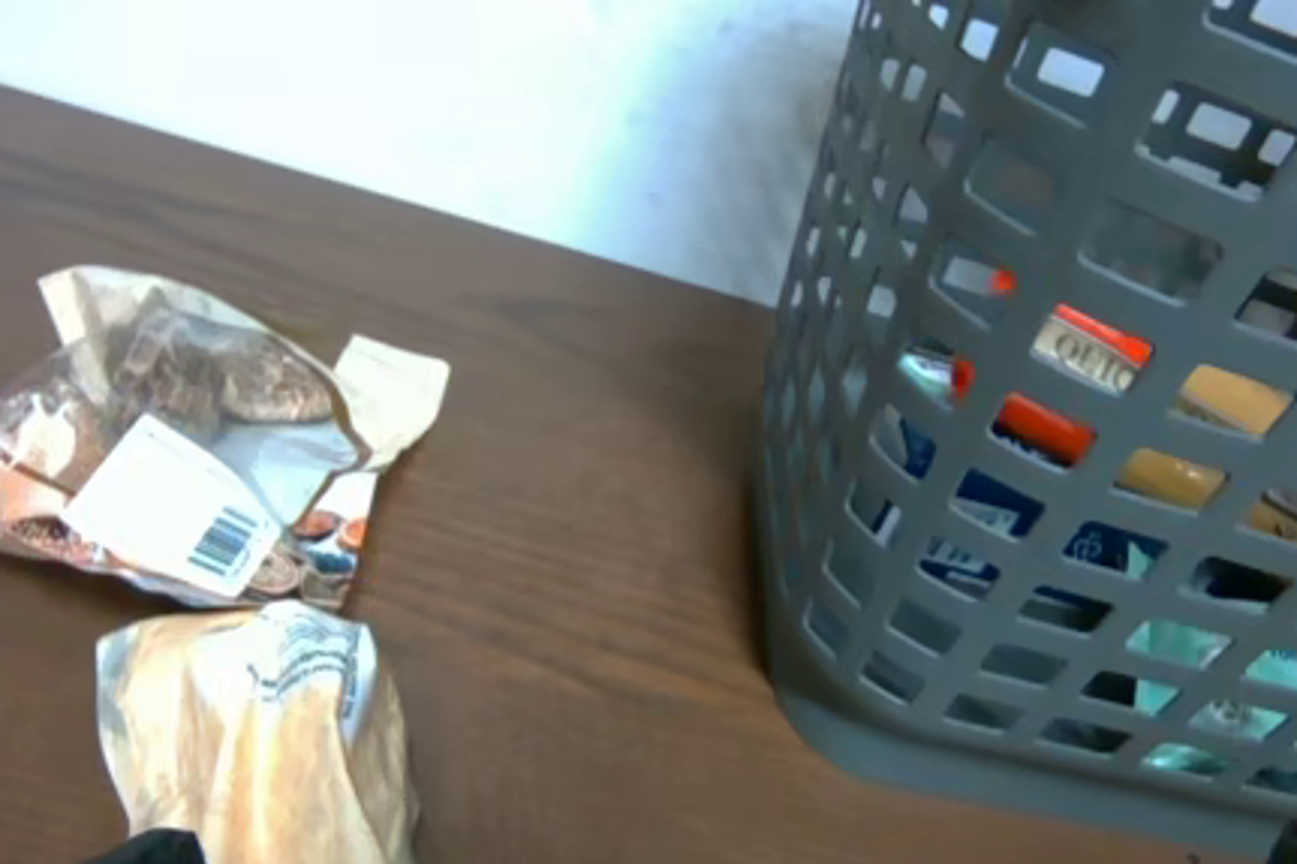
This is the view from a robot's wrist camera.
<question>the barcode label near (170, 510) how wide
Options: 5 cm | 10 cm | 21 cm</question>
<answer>5 cm</answer>
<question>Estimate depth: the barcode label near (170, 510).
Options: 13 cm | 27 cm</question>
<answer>27 cm</answer>
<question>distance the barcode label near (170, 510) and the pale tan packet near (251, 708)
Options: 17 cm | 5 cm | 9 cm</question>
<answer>9 cm</answer>
